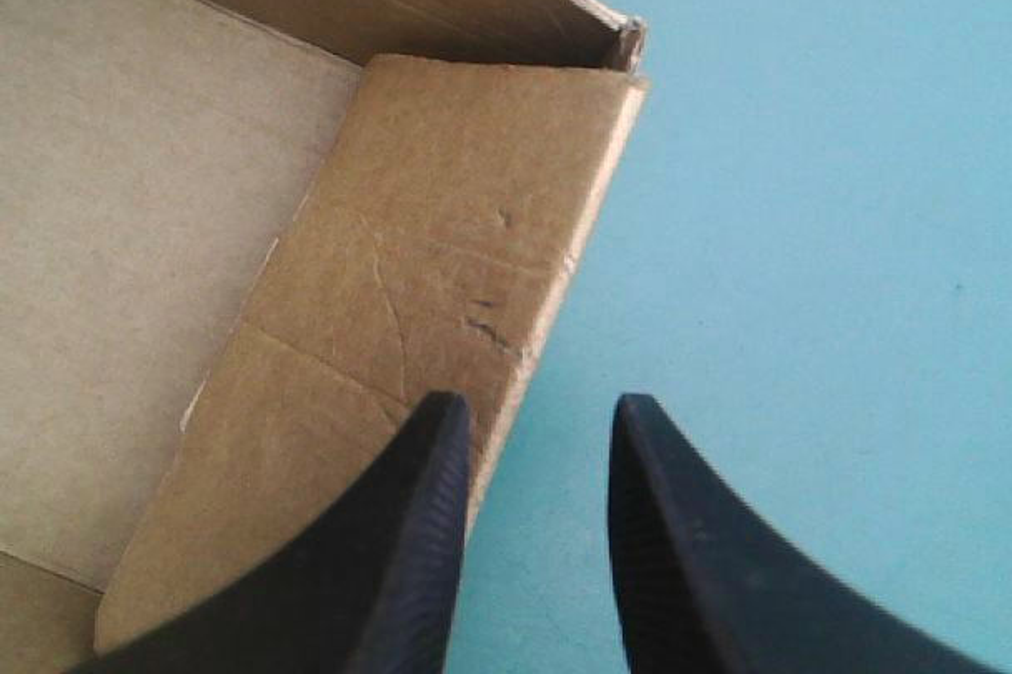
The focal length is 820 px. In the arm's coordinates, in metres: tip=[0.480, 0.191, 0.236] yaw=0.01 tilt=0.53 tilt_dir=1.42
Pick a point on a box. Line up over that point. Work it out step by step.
Box: at (253, 62)
Going straight down, the gripper lands at: (490, 406)
Offset right in the picture ≈ -0.080 m
Offset up in the picture ≈ 0.111 m
Picture right, in the arm's axes = (cos(yaw), sin(yaw)) = (cos(0.01), sin(0.01)) = (1.000, 0.010)
Picture up, in the arm's axes = (-sin(yaw), cos(yaw)) = (-0.010, 1.000)
Move = offset right × picture right + offset up × picture up = -0.080 × (1.000, 0.010) + 0.111 × (-0.010, 1.000) = (-0.081, 0.110) m
New position = tip + move = (0.480, 0.191) + (-0.081, 0.110) = (0.399, 0.301) m
Length of the move = √((-0.081)² + 0.110²) = 0.137 m
Already lined up (within 0.02 m)? 0.137 ≥ 0.02, so no
